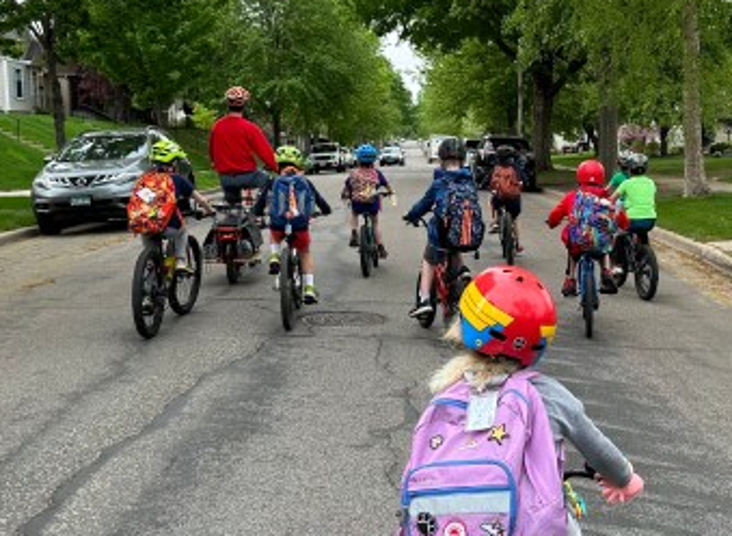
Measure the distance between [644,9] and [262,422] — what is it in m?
20.8

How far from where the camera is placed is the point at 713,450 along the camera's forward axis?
19.8 feet

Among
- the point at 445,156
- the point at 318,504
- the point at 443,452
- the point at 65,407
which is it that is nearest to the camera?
the point at 443,452

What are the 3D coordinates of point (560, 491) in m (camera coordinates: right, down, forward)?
(0.50, 0.58, 2.66)

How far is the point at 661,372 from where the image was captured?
8084mm

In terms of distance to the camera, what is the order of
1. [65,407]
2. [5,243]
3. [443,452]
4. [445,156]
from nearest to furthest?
[443,452], [65,407], [445,156], [5,243]

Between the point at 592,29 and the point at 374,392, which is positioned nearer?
the point at 374,392

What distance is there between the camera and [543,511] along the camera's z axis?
261 cm

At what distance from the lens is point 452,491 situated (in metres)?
2.59

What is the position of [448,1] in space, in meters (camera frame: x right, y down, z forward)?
(2.86, -9.19, 36.30)

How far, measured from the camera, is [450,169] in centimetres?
973

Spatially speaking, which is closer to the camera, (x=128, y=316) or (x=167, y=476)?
(x=167, y=476)

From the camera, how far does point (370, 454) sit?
5.94 meters

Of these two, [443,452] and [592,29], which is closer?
[443,452]

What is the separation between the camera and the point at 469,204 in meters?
9.45

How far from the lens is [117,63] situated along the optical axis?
40642 millimetres

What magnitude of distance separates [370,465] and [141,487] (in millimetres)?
1190

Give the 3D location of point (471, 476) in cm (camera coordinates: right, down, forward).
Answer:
(26, 52, 259)

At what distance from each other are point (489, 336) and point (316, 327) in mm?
7156

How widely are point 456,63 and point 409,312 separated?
47321 millimetres

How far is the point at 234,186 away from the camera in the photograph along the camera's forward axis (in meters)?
12.2

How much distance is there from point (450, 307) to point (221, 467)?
14.4 feet

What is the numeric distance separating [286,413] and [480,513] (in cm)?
438
